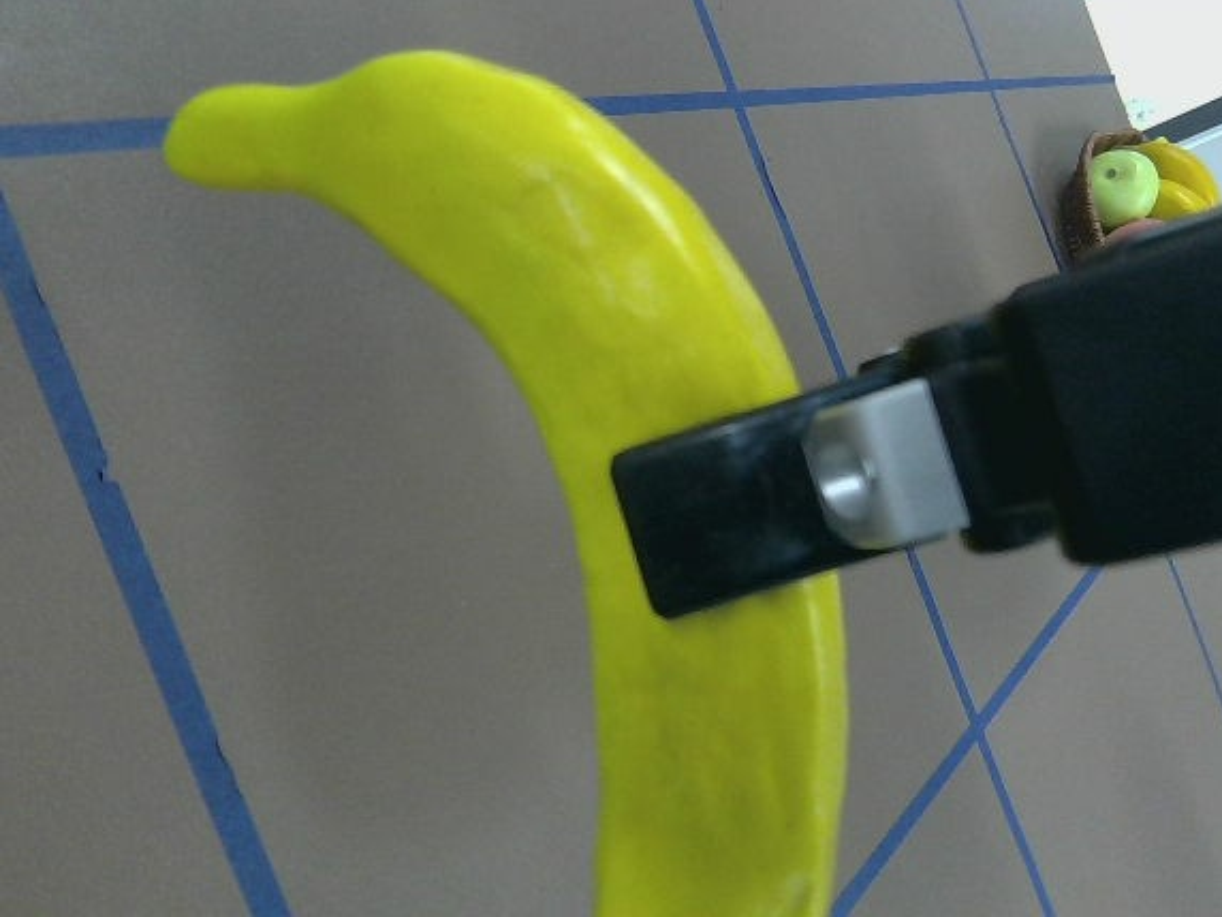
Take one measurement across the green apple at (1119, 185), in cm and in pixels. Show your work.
Physical size ≈ 6.2 cm
Opposite edges: (1092, 196), (1156, 172)
Size in the image = √((1156 − 1092)² + (196 − 172)²) = 68 px
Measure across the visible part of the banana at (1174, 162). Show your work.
Physical size ≈ 8.3 cm
Opposite edges: (1143, 143), (1219, 191)
Size in the image = √((1219 − 1143)² + (191 − 143)²) = 90 px
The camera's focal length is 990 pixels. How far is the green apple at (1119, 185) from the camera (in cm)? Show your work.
Depth = focal length × physical size ÷ size in the image = 990 × 6.2 ÷ 68 = 90.3 cm
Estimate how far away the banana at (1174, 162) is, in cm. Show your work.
Depth = focal length × physical size ÷ size in the image = 990 × 8.3 ÷ 90 = 91.3 cm
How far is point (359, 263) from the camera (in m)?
0.367
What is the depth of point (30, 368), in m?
0.281
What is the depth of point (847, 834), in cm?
47.9
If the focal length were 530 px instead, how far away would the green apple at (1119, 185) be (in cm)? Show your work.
Depth = focal length × physical size ÷ size in the image = 530 × 6.2 ÷ 68 = 48.3 cm
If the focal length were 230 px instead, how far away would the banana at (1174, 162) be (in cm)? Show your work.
Depth = focal length × physical size ÷ size in the image = 230 × 8.3 ÷ 90 = 21.2 cm
